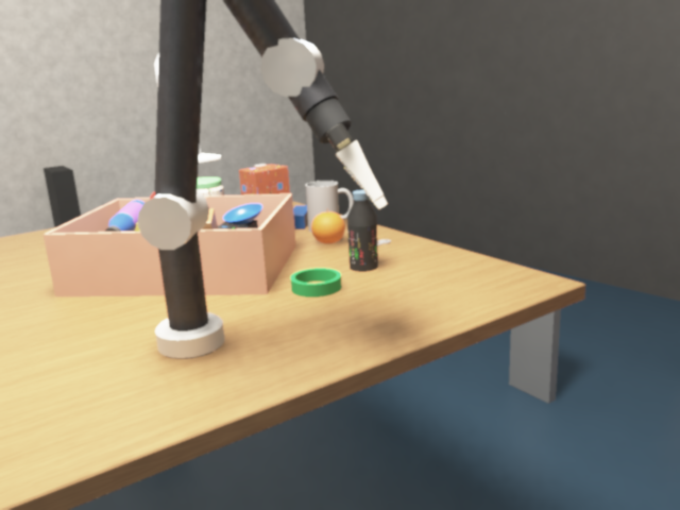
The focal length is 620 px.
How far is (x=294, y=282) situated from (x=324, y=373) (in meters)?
0.302

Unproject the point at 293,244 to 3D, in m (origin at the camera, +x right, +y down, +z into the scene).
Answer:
(-0.101, -0.022, 1.356)

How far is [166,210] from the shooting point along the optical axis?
0.810 meters

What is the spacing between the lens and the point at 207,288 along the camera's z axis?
1.107 m

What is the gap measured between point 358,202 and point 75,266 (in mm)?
529

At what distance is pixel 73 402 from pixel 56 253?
1.421ft

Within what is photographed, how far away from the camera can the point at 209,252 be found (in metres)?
1.085

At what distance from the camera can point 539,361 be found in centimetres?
232.4

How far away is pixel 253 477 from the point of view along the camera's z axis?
2.002 metres

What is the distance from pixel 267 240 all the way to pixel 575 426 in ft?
5.171

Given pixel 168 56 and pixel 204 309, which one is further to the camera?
pixel 204 309

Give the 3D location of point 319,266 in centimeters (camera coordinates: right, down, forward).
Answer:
(-4.2, 2.2, 124.0)

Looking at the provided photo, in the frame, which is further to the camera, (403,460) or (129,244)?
(403,460)

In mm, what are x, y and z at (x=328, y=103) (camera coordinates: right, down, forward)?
(-15, -199, 813)

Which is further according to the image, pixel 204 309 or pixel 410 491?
pixel 410 491

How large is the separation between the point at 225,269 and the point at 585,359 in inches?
80.62

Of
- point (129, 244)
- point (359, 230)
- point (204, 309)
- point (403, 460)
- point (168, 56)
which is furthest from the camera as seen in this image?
point (403, 460)

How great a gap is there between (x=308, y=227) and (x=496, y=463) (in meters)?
1.070

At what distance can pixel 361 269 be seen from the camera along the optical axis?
119.1cm

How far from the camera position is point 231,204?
1363mm

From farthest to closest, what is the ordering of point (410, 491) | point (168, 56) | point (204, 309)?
point (410, 491) > point (204, 309) > point (168, 56)

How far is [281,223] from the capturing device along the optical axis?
1226 mm

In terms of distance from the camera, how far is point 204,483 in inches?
78.09
